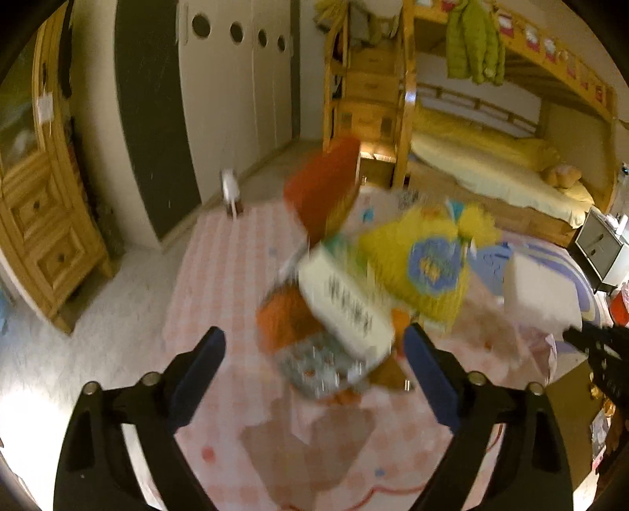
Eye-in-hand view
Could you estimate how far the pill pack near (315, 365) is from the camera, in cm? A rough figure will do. approx. 20 cm
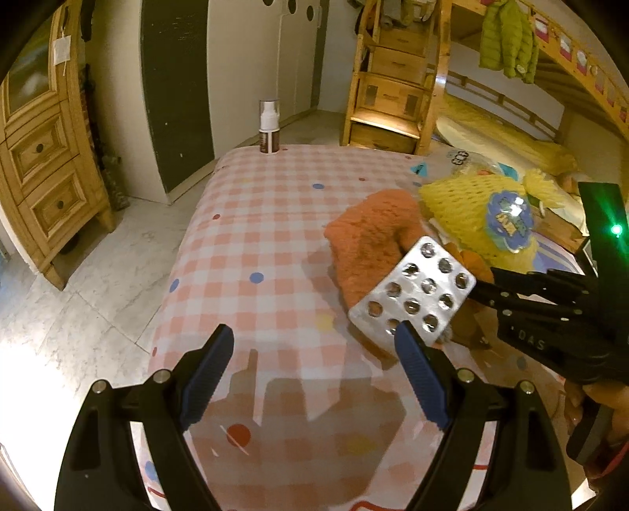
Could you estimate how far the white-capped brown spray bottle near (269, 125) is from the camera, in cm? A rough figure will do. approx. 33 cm
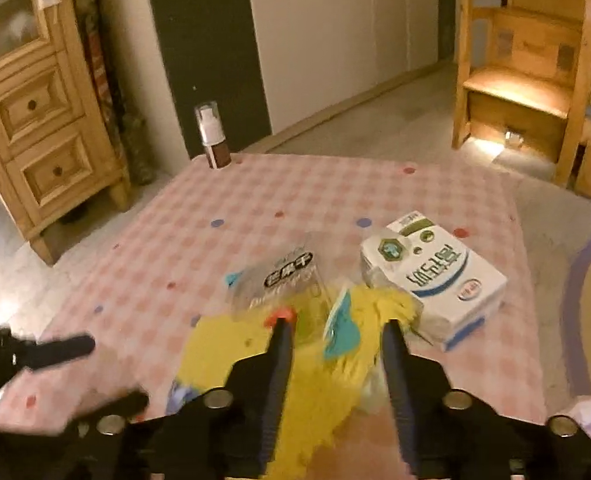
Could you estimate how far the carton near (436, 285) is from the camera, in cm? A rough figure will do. approx. 25 cm
